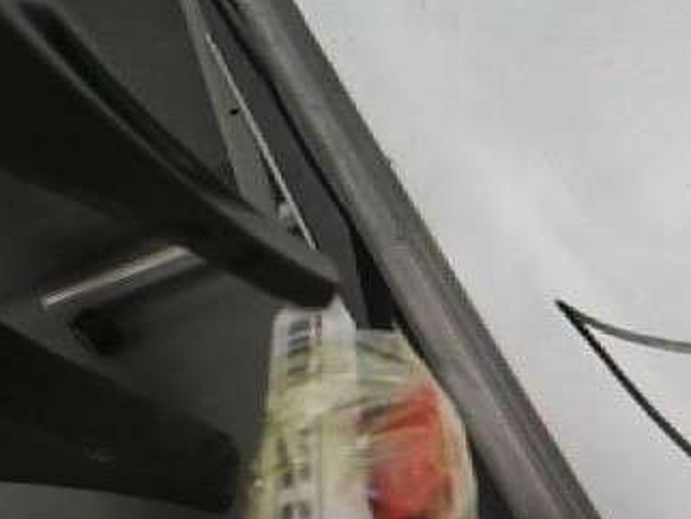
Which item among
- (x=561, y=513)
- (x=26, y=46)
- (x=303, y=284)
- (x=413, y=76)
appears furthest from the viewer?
(x=413, y=76)

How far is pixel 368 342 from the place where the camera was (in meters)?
0.16

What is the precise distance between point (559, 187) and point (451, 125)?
0.04 m

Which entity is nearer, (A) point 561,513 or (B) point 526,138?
(A) point 561,513

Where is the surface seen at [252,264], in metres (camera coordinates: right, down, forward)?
(-0.015, 0.001, 0.169)

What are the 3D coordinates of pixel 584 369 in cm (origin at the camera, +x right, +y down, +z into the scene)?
(5.9, 2.7, 25.7)

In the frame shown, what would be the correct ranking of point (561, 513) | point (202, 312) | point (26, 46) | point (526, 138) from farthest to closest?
1. point (202, 312)
2. point (526, 138)
3. point (561, 513)
4. point (26, 46)

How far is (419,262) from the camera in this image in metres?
0.30

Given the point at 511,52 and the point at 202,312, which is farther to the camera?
the point at 202,312

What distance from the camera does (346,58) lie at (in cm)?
34.5

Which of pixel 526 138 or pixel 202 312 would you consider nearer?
pixel 526 138

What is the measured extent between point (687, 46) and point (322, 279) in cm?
12.2

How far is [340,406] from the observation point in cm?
13.8

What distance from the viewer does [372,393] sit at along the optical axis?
0.14 m

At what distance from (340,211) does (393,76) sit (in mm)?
47

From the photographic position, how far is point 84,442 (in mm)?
168

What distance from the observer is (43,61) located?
150 millimetres

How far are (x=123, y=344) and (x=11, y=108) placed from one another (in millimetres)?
1248

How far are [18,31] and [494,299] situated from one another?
0.17 meters

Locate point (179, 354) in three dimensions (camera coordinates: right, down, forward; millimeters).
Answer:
(-215, 124, 1349)

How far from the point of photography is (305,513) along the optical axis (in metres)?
0.11

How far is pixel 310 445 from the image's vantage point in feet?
0.42

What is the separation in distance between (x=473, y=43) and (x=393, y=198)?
5.0cm
